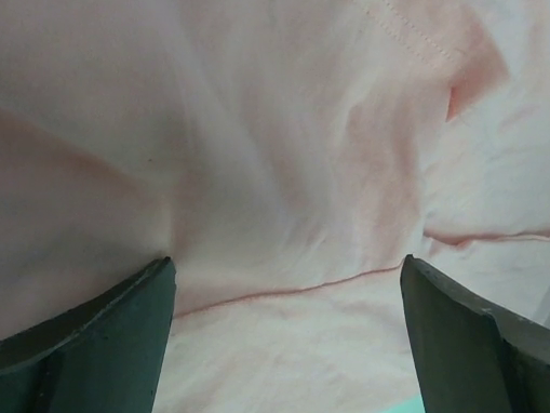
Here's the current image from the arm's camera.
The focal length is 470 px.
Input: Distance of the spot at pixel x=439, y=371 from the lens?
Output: Roughly 109 millimeters
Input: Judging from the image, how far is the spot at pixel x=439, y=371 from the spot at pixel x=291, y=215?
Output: Roughly 73 millimeters
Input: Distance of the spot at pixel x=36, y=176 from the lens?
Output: Roughly 118 millimeters
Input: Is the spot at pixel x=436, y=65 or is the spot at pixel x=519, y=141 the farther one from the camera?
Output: The spot at pixel x=519, y=141
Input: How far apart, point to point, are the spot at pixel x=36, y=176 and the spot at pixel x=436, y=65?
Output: Roughly 145 millimeters
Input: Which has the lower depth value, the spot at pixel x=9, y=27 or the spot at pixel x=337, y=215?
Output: The spot at pixel x=9, y=27
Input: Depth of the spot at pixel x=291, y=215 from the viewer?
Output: Roughly 164 millimeters
